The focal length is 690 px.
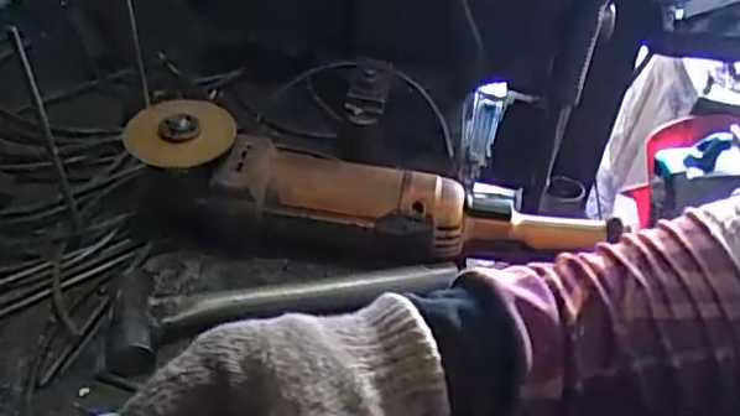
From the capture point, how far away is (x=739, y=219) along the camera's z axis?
1.037ft

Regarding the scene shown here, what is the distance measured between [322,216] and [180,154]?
11.0cm

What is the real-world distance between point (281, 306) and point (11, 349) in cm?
18.0

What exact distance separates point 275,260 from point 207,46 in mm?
327

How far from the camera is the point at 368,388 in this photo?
0.26m

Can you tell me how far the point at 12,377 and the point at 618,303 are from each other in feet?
1.23

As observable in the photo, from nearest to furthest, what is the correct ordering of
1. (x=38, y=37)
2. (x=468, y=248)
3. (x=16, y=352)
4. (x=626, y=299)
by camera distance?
(x=626, y=299) → (x=16, y=352) → (x=468, y=248) → (x=38, y=37)

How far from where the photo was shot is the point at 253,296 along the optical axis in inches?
18.85

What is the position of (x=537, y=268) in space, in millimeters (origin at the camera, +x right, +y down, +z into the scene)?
(77, 28, 316)

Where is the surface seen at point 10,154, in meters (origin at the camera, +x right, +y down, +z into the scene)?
(-0.303, -0.045, 0.580)

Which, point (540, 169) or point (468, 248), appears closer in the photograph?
point (468, 248)

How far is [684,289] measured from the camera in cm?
30.3

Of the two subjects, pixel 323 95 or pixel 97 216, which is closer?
pixel 97 216

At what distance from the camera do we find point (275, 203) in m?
0.50

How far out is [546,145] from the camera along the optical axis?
4.838 feet

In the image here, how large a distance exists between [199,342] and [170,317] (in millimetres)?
204

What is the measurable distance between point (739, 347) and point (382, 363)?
0.517 ft

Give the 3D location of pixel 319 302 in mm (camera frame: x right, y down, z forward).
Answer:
(-36, 67, 490)

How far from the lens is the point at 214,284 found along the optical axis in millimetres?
517

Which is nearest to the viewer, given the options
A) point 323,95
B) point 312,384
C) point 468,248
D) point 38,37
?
point 312,384

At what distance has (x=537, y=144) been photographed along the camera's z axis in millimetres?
1506

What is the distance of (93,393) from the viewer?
44.0 cm

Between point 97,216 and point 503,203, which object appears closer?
point 97,216
